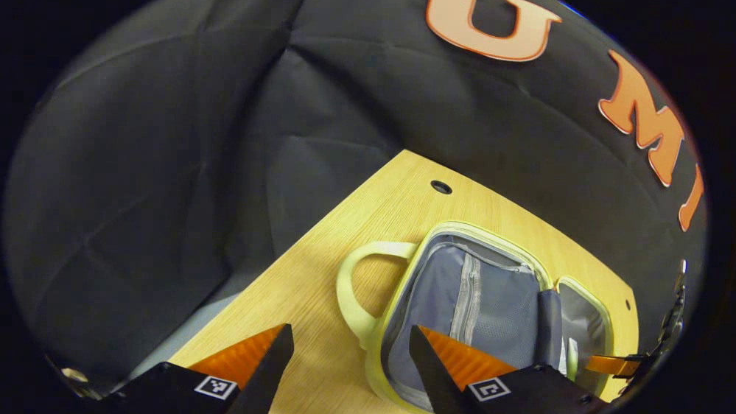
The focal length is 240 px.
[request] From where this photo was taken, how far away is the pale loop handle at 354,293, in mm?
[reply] 253 mm
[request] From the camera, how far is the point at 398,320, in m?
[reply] 0.210 m
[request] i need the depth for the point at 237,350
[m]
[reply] 0.085 m
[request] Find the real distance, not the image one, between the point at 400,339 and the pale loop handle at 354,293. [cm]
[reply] 8.4 cm
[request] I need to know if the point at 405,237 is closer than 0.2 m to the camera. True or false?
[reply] False
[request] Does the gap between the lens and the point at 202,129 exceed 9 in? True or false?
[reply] True
